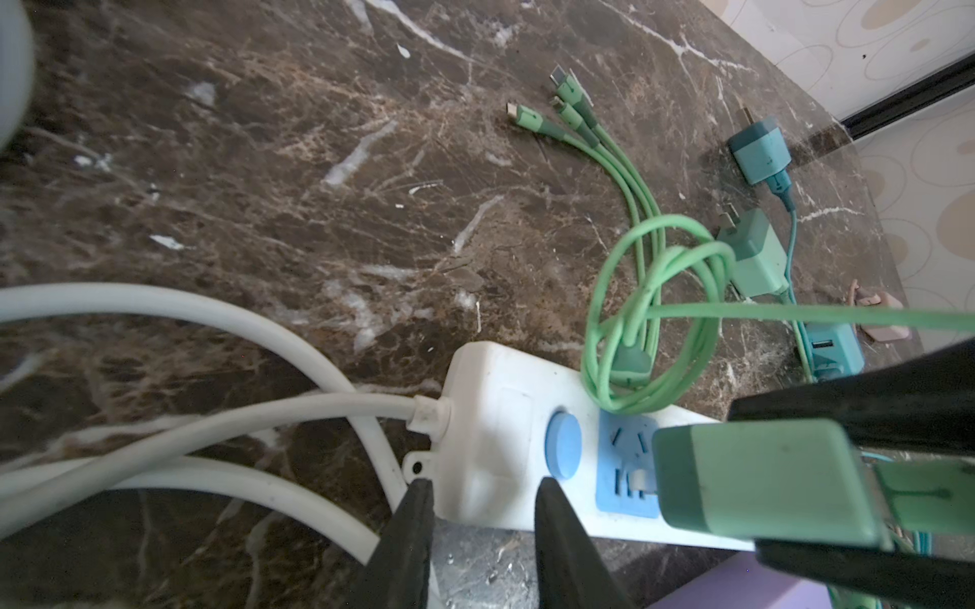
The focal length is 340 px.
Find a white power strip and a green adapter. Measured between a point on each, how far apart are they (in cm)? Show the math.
White power strip: at (485, 466), depth ≈ 10.0 cm
Green adapter: at (746, 233), depth ≈ 23.2 cm
Gap across the image ≈ 20.0 cm
Depth gap = 23.2 − 10.0 = 13.2 cm
Straight-line distance = √(gap across the image² + depth gap²) = √(20.0² + 13.2²) = 24.0 cm
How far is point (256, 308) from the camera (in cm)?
10.7
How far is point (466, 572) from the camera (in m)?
0.120
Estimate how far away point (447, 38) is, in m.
0.171
